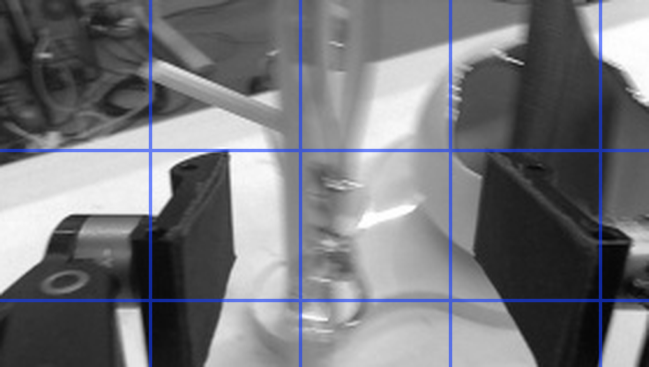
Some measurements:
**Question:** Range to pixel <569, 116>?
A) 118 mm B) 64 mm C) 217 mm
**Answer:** C)

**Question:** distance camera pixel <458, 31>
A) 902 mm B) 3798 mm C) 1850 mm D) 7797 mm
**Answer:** C)

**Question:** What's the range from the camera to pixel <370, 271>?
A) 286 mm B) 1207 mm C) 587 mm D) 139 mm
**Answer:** A)

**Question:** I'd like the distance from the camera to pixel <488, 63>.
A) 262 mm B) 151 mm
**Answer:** A)

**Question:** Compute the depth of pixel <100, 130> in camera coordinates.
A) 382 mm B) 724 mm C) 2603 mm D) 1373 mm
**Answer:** D)

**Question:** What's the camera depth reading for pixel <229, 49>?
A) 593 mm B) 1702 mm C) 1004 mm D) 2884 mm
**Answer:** B)

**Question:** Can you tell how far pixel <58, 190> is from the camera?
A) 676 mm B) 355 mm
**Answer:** B)

